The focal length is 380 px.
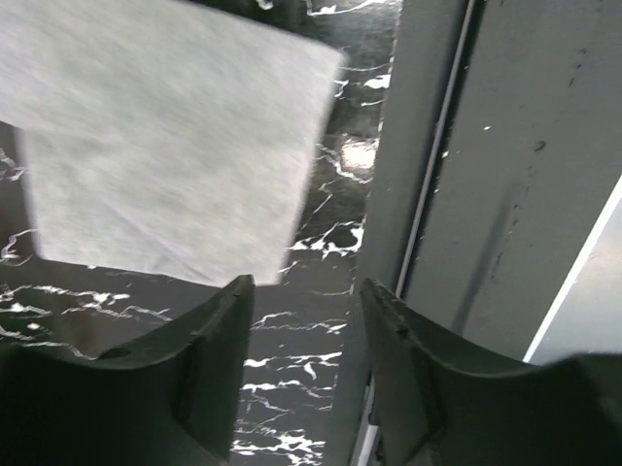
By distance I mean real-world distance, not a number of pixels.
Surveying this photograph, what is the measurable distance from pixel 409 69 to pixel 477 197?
0.096m

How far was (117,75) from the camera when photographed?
0.212 metres

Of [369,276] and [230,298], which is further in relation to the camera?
[369,276]

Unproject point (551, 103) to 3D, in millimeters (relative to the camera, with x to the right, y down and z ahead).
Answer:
(141, -79, 222)

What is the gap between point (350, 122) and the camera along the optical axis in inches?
9.02

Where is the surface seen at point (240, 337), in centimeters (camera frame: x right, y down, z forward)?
(-2.3, 3.2, 12.0)

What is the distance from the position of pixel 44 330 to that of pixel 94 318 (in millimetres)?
48

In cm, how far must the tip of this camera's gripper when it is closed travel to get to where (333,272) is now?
13.9

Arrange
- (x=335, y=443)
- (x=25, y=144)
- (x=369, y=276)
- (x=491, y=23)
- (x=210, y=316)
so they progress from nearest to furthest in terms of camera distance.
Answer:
(x=210, y=316), (x=491, y=23), (x=25, y=144), (x=369, y=276), (x=335, y=443)

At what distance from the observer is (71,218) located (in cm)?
25.9

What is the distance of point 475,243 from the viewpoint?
0.892ft

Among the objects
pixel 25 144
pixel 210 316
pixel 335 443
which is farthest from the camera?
pixel 335 443

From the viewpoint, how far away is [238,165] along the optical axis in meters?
0.241

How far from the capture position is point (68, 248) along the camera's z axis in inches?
10.67

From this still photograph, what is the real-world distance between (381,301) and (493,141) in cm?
17.0

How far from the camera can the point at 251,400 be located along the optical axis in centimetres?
36.5

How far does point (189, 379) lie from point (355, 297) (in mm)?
239

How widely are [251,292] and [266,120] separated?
12.5 centimetres

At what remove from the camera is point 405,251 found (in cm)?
28.2

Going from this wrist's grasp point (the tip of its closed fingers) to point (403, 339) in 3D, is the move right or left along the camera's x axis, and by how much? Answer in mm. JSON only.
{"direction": "right", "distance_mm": 23}

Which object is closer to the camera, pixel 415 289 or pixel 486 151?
pixel 486 151

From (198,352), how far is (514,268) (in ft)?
0.890

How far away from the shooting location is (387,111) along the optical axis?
0.751ft

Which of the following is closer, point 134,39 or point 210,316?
point 210,316

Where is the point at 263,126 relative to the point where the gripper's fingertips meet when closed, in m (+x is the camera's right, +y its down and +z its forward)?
(-0.028, -0.086, 0.080)

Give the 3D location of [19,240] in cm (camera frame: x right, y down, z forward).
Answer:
(-20.8, 0.3, 26.7)

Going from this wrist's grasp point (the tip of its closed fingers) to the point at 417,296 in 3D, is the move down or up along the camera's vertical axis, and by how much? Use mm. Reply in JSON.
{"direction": "down", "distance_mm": 28}
